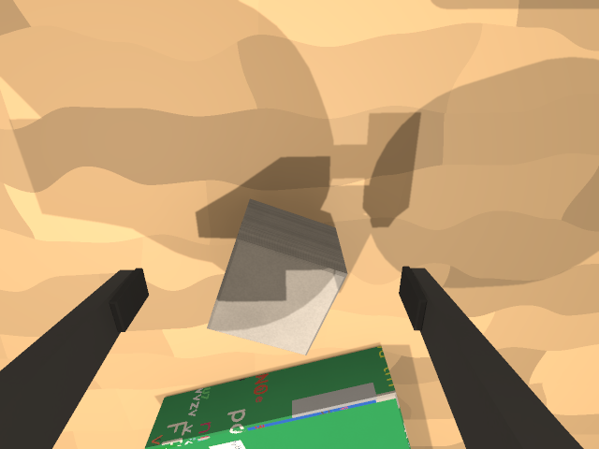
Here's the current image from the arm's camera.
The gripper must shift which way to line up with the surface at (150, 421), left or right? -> left
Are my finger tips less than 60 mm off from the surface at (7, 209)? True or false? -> false
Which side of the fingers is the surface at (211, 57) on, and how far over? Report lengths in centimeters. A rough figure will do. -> 2 cm to the left
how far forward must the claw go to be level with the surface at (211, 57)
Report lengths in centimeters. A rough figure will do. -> about 4 cm
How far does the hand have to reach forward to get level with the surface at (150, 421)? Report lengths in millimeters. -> about 36 mm
